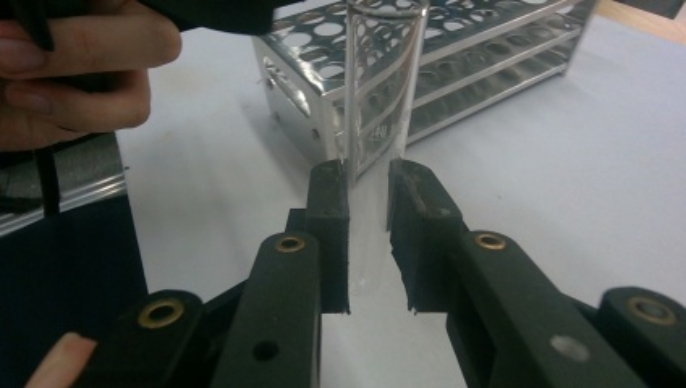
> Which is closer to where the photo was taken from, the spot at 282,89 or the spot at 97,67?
The spot at 97,67
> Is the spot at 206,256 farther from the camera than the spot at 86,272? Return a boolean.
False
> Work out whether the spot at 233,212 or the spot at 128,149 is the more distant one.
The spot at 128,149
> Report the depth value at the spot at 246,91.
Approximately 32.1 cm
